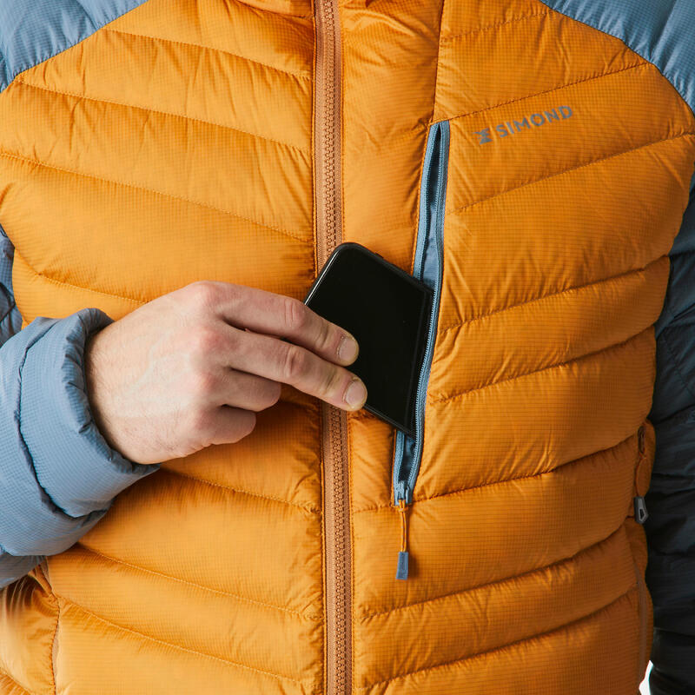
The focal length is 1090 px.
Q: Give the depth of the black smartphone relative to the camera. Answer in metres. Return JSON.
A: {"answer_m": 0.597}
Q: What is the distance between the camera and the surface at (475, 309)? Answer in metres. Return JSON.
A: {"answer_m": 0.611}
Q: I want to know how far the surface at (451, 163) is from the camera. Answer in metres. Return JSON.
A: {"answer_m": 0.611}
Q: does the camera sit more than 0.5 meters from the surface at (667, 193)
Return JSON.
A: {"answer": true}
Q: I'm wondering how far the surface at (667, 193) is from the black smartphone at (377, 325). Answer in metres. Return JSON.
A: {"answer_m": 0.194}
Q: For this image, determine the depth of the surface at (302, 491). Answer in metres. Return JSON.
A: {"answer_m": 0.602}
